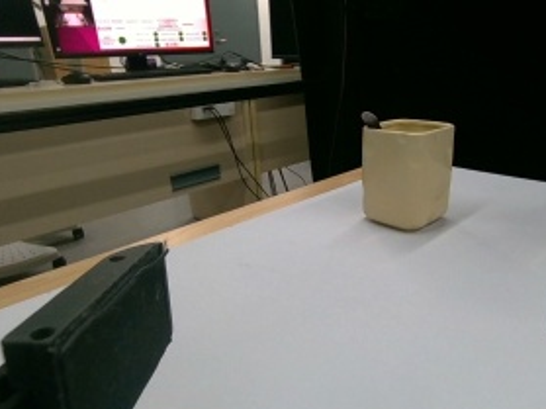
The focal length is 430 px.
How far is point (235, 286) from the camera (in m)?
0.38
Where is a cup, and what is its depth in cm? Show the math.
Position in the image: (409, 147)
Edge pixels: (363, 175), (451, 175)
Size in the image = 451 − 363 = 88 px
Real size ≈ 9.7 cm
Depth = focal length × real size ÷ size in the image = 430 × 9.7 ÷ 88 = 47.4 cm
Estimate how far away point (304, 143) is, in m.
1.90
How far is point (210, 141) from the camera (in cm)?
160.2
